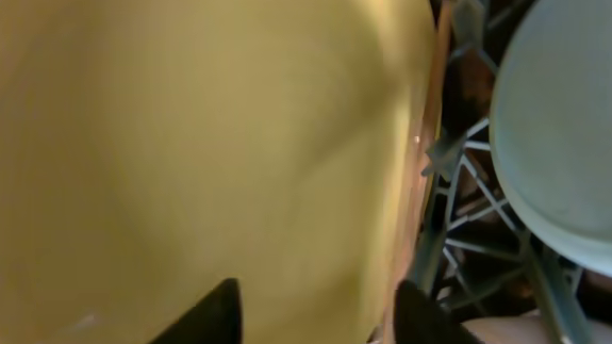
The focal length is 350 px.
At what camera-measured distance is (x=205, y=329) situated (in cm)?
6.8

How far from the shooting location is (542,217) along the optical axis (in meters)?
0.111

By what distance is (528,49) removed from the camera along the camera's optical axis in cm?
11.3

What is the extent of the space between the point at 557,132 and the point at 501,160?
0.076 ft

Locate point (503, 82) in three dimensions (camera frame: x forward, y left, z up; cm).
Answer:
(12.3, -7.2, 3.3)

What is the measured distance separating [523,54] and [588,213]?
0.056 meters

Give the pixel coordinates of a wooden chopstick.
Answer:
(416, 164)

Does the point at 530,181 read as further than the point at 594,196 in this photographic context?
Yes

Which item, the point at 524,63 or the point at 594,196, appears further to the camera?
the point at 524,63

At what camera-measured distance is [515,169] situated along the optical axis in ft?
0.396

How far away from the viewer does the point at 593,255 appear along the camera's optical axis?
9.7cm

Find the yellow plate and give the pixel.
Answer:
[187,143]

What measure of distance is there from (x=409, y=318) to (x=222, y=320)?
42mm

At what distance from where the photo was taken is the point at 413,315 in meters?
0.075

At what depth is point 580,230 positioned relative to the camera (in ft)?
0.319

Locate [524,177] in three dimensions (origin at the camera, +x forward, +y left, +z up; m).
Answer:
(0.117, -0.076, -0.002)

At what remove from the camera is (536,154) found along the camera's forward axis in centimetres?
11.3

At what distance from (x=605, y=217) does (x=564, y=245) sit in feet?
0.056
